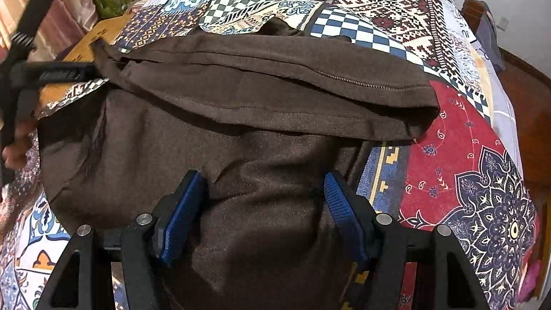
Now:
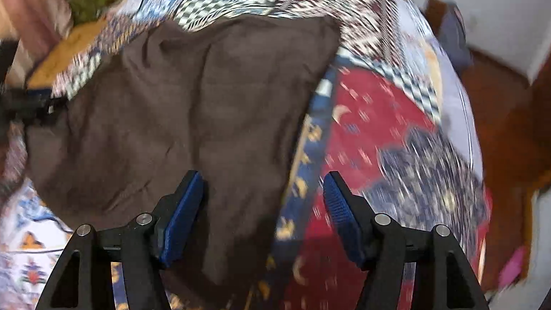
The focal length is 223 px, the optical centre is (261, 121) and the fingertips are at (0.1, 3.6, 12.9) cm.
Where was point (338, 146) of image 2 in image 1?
[417, 171]
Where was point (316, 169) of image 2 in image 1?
[394, 197]
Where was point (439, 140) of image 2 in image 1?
[508, 163]
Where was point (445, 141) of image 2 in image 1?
[511, 164]
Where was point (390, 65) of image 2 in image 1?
[446, 71]
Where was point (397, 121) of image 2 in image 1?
[472, 142]
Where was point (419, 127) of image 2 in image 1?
[491, 148]
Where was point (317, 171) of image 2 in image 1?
[395, 199]
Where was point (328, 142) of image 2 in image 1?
[407, 167]
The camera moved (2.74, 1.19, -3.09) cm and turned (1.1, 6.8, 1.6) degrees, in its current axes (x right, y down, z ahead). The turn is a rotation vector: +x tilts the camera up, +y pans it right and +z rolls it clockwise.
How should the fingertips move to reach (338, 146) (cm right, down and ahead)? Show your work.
In image 1: (417, 171)
Lens distortion: too large to triangulate
Depth ≈ 14.7 cm
Right of the camera ≈ 5.3 cm
Down from the camera ≈ 1.7 cm
From the fingertips = (right, down, depth) − fingertips = (5.3, 1.7, 14.7) − (0.1, 3.6, 12.9) = (5.2, -1.9, 1.8) cm
Would closing now pinch that exact spot? no
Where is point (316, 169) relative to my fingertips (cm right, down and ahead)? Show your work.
In image 1: (394, 197)
Lens distortion: too large to triangulate
Depth ≈ 14.0 cm
Right of the camera ≈ 3.6 cm
Down from the camera ≈ 3.1 cm
From the fingertips = (right, down, depth) − fingertips = (3.6, 3.1, 14.0) − (0.1, 3.6, 12.9) = (3.5, -0.5, 1.1) cm
Would closing now pinch that exact spot? maybe
